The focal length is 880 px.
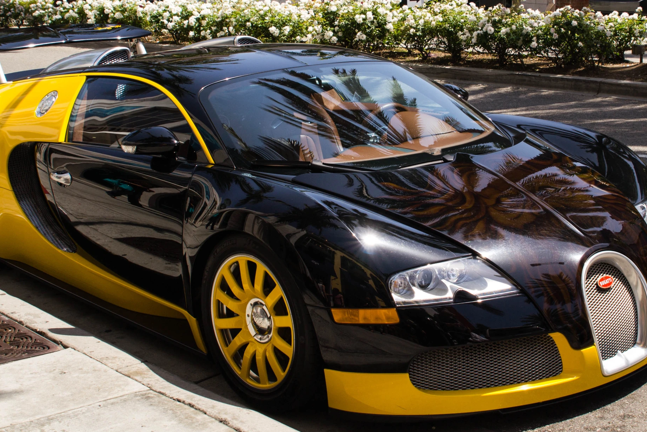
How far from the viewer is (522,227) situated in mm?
3268

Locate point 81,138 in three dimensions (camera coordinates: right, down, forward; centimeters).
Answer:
(-123, -39, 446)

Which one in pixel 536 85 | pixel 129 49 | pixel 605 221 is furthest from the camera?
pixel 536 85

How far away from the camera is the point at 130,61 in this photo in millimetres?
4705

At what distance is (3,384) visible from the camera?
3.60m

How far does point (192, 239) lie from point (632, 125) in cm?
754

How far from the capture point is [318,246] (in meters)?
3.14

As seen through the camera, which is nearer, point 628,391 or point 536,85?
point 628,391

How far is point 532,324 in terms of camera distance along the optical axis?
302 cm

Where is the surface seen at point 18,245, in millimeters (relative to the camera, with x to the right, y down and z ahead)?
(-1694, 166, 4874)

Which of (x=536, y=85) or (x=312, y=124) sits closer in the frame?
(x=312, y=124)

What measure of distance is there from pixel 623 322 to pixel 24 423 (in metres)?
2.25

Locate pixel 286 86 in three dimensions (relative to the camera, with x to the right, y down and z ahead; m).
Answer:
(-0.17, -0.60, 4.08)

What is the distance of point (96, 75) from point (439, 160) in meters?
1.93

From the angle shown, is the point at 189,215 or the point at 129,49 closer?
the point at 189,215

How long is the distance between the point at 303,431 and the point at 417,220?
893mm

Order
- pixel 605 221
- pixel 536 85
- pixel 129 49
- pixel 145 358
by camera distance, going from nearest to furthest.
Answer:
pixel 605 221 → pixel 145 358 → pixel 129 49 → pixel 536 85

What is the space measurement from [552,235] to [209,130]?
1.54m

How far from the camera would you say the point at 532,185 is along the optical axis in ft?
11.9

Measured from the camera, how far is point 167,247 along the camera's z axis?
384 centimetres

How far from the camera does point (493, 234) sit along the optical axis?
3.20m

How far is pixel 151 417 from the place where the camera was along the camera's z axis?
3.26 meters

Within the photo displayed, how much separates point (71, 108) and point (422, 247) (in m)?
2.34
